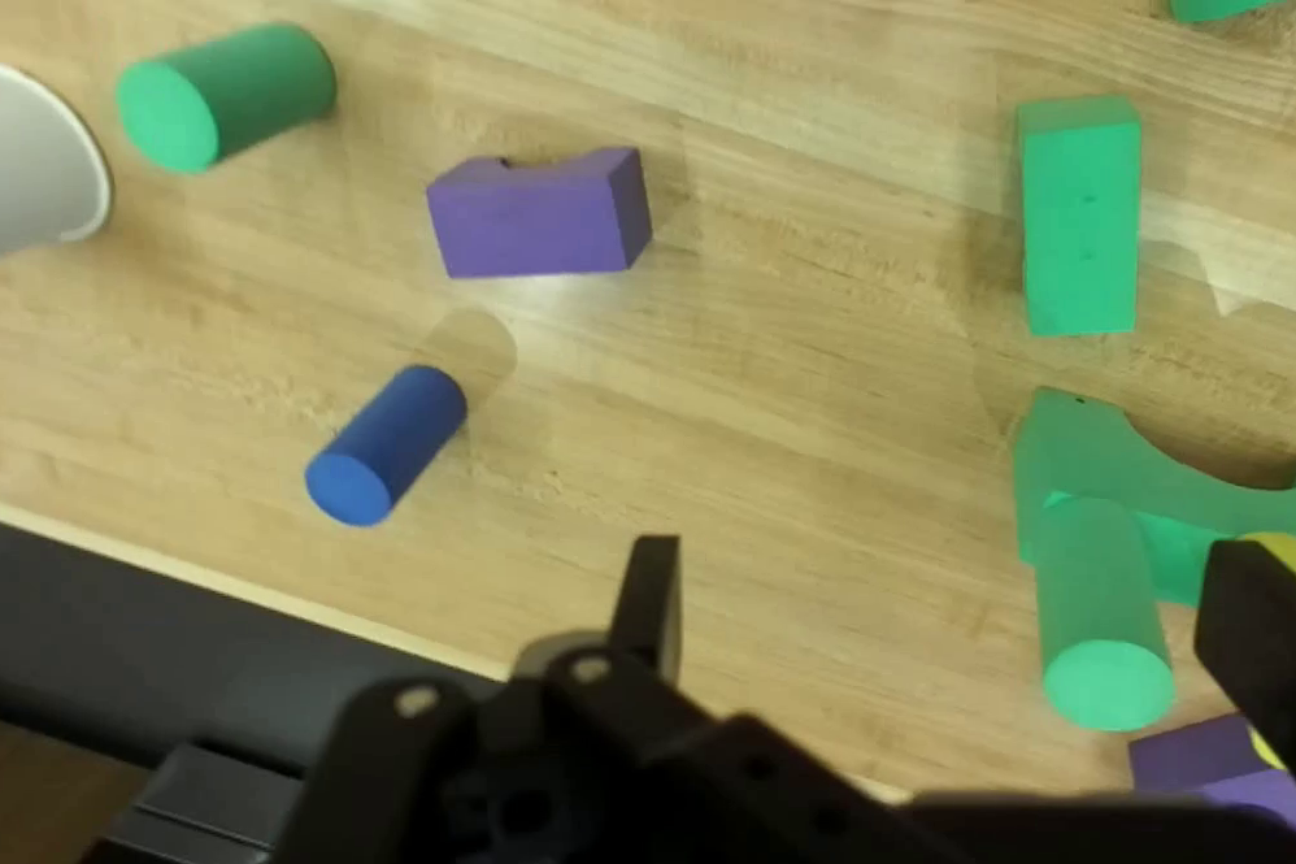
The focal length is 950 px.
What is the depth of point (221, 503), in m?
0.532
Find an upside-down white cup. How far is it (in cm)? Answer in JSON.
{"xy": [14, 169], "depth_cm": 38.6}
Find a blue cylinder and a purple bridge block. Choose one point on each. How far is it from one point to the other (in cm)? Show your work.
Blue cylinder: pixel (385, 448), depth ≈ 40.6 cm
Purple bridge block: pixel (542, 221), depth ≈ 35.6 cm
Difference across the image ≈ 11.5 cm
Depth difference = 40.6 − 35.6 = 5.0 cm
Straight-line distance = √(difference across the image² + depth difference²) = √(11.5² + 5.0²) = 12.5 cm
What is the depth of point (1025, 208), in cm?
32.4
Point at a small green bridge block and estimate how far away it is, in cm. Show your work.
Pixel: (1079, 221)
Edge pixels: (1079, 98), (1079, 335)
Apparent span = 335 − 98 = 237 px
True span ≈ 8.1 cm
Distance = focal length × true span ÷ apparent span = 950 × 8.1 ÷ 237 = 32.5 cm
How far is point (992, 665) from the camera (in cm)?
50.3
